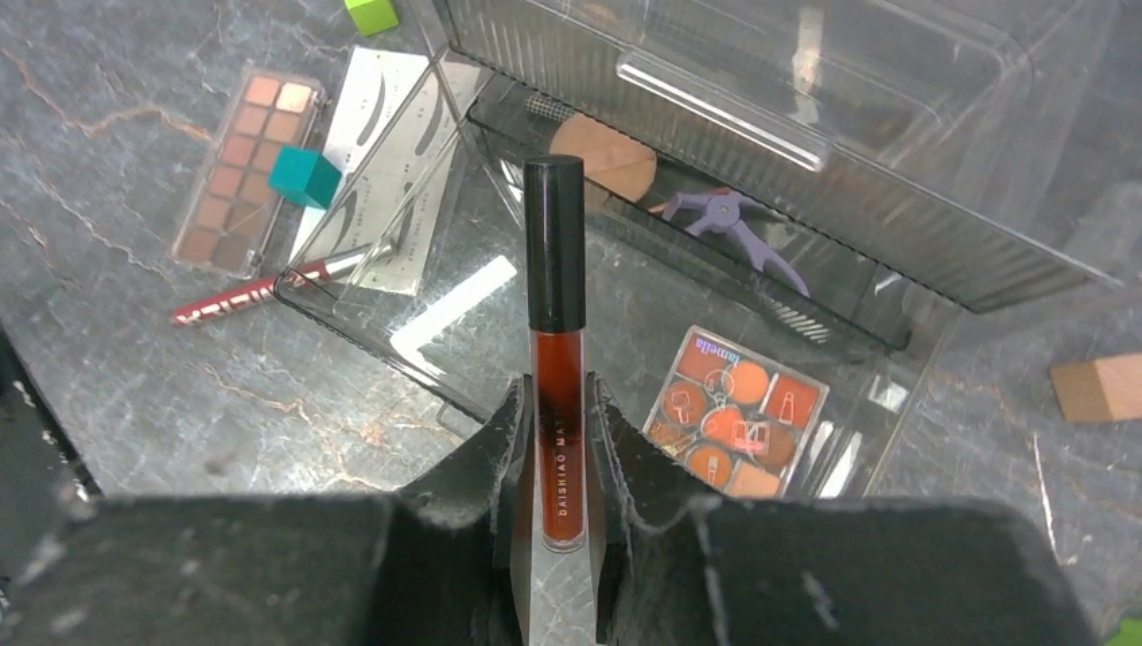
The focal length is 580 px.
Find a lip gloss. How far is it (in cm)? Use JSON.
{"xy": [552, 174], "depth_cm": 12.0}
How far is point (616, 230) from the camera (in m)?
0.336
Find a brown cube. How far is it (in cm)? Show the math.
Location: (1096, 384)
Opposite edges: (1095, 360), (1103, 421)
Apparent span = sqrt((1103 - 1095)^2 + (421 - 360)^2) = 62 px
True span: about 3.1 cm
Depth = focal length * true span / apparent span = 580 * 3.1 / 62 = 29.0 cm
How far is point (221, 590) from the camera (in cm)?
3.1
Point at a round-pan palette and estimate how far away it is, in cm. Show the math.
Location: (731, 423)
Opposite edges: (663, 387), (802, 450)
Apparent span = sqrt((802 - 663)^2 + (450 - 387)^2) = 153 px
True span: about 6.5 cm
Depth = focal length * true span / apparent span = 580 * 6.5 / 153 = 24.6 cm
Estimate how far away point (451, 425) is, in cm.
31.6
